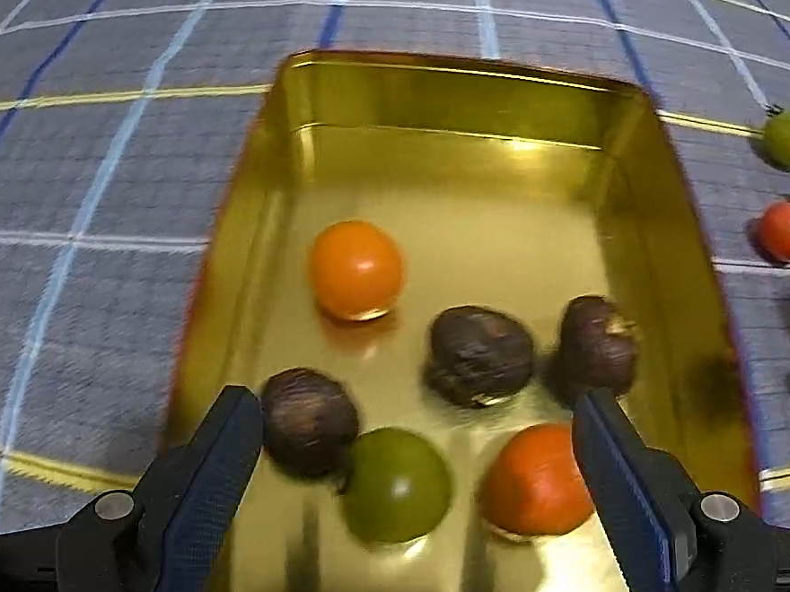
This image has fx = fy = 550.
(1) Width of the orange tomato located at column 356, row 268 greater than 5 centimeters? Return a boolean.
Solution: False
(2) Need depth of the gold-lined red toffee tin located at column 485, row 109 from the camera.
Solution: Around 26.5 centimeters.
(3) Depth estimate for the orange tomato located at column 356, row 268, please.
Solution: Around 19.5 centimeters.
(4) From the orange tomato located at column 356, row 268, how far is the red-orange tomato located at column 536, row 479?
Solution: Around 9.4 centimeters.
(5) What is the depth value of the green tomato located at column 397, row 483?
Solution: Around 14.8 centimeters.
